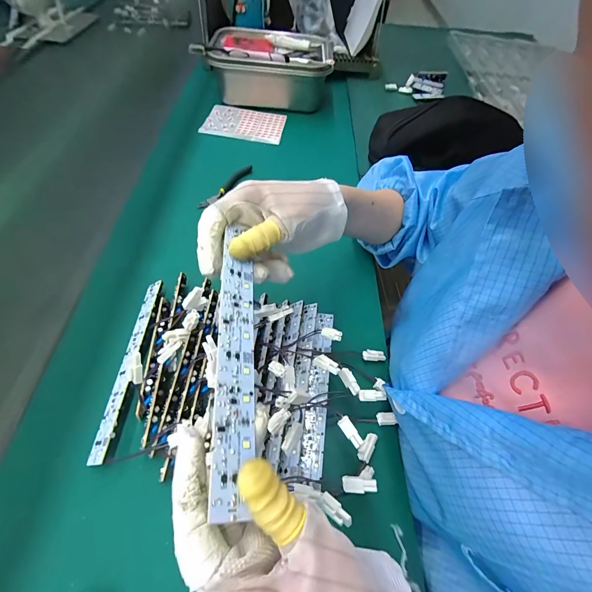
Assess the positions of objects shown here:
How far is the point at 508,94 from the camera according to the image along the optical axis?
29.27 inches

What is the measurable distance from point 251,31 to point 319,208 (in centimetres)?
65.1

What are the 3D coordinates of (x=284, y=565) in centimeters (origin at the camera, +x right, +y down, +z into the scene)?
(-0.5, 12.2, 14.1)

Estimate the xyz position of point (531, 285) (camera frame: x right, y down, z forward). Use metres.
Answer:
(0.146, -0.007, 0.192)

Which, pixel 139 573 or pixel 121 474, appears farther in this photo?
pixel 121 474

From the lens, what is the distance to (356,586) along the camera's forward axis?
13.9 cm

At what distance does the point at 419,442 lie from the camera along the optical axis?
240 millimetres

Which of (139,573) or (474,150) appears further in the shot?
(474,150)

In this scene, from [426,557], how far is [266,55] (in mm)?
763

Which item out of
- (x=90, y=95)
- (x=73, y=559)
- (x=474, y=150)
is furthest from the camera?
(x=90, y=95)

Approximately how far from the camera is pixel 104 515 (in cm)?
28.1

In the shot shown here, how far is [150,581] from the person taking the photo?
25.4 centimetres

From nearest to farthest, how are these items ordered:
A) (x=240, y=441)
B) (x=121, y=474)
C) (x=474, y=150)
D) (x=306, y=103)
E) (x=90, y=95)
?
(x=240, y=441) < (x=121, y=474) < (x=474, y=150) < (x=306, y=103) < (x=90, y=95)

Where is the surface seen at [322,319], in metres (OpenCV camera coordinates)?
(0.032, 0.028, 0.366)

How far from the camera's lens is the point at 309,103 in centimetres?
65.5

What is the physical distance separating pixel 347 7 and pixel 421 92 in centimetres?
37.4

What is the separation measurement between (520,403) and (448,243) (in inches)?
7.53

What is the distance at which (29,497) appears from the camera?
27.1cm

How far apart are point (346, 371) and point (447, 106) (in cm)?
46.0

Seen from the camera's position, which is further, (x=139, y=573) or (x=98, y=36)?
(x=98, y=36)

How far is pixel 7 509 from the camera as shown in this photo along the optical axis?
0.263 meters

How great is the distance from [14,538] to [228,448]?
25.3 centimetres

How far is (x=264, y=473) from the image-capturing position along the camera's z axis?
144 millimetres
